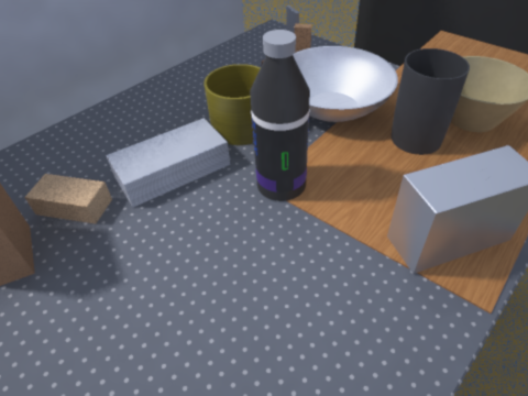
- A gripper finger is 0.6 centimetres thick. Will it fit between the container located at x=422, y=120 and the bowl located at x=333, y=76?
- yes
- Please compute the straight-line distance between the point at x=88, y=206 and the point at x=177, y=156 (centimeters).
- about 11.2 centimetres
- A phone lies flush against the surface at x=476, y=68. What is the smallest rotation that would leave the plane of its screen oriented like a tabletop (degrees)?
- about 68°
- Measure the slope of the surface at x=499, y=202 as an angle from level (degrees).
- about 90°
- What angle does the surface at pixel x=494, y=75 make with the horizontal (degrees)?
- about 68°
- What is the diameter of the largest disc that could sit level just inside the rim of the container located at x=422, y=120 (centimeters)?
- about 7.0 centimetres
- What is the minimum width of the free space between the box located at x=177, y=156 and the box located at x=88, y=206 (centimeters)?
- about 1.5 centimetres
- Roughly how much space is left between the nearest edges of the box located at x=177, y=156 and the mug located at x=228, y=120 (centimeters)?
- about 1.1 centimetres
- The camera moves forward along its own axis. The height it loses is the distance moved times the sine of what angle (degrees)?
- about 46°
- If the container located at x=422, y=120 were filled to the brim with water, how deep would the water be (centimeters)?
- about 11.0 centimetres
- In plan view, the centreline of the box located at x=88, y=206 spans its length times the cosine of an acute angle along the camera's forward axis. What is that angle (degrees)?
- about 75°
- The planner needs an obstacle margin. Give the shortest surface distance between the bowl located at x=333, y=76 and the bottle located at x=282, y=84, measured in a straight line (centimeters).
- about 6.4 centimetres
